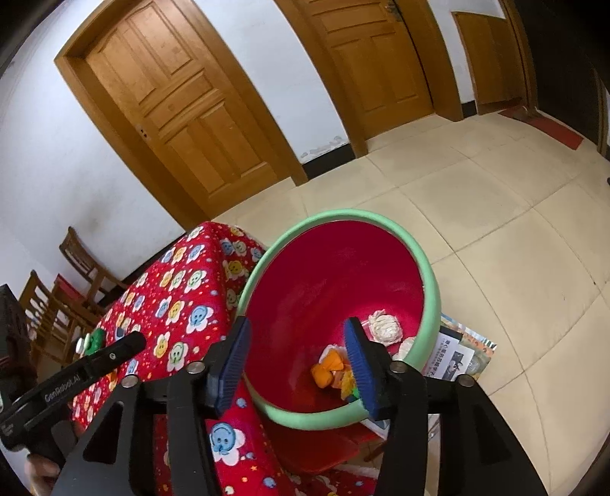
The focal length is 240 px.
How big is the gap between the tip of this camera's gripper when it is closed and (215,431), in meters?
0.125

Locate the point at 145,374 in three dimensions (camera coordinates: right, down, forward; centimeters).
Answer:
(-20.2, 14.7, 23.2)

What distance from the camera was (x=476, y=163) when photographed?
36.60 inches

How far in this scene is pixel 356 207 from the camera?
1147 millimetres

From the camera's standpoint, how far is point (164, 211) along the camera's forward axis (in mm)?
1505

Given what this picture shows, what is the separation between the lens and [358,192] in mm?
1216

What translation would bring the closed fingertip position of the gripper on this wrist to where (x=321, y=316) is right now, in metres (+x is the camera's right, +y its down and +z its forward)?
(0.036, 0.060, 0.273)

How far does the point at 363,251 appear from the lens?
309 mm

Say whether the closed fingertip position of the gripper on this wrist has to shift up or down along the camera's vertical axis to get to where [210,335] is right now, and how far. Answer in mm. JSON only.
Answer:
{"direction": "down", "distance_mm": 41}

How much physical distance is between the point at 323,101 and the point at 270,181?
72.3cm

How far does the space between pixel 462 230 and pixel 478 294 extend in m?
0.295

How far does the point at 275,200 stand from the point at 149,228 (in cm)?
102.6

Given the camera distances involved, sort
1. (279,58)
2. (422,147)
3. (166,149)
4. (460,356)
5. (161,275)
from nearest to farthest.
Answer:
(460,356) → (161,275) → (279,58) → (422,147) → (166,149)

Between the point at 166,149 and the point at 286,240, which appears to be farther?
the point at 166,149

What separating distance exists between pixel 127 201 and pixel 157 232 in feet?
1.202

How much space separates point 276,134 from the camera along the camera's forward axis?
4.158ft

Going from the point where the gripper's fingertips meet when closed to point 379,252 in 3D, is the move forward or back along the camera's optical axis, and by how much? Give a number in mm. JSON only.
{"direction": "forward", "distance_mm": 162}

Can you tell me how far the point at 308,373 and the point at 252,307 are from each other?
0.154m

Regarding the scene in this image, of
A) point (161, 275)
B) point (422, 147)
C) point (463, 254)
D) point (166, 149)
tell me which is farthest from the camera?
point (166, 149)

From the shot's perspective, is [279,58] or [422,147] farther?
[422,147]

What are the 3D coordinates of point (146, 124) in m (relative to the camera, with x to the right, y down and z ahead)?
(-1.082, -0.967, 1.196)

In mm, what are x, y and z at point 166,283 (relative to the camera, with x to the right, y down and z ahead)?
(-228, 38, 355)

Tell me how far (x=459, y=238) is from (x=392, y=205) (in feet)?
1.238

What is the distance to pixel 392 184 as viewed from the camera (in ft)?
3.726

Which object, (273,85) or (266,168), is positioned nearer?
(273,85)

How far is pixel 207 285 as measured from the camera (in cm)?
28.5

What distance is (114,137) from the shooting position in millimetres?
1027
